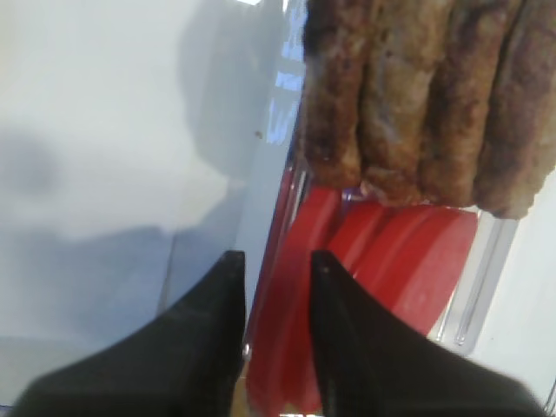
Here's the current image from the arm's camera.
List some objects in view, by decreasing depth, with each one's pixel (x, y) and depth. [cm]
- clear plastic tray: [499, 314], 22.2 cm
- red pepper slice: [429, 265], 14.6 cm
- brown grilled sausage: [519, 151], 12.9 cm
- red pepper slice: [288, 286], 12.5 cm
- brown grilled sausage: [461, 86], 11.1 cm
- brown grilled sausage: [407, 45], 10.0 cm
- brown grilled sausage: [336, 40], 9.4 cm

